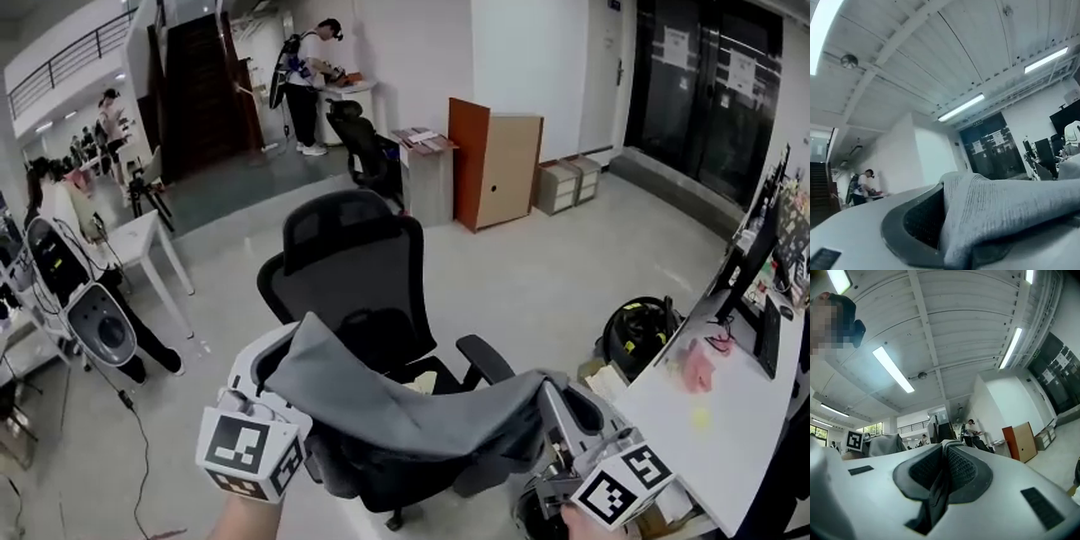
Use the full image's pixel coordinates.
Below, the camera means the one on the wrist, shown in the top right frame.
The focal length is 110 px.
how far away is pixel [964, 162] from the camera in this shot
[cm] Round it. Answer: 402cm.
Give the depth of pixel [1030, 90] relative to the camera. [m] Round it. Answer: 3.04m.
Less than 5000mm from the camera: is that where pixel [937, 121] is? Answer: Yep.
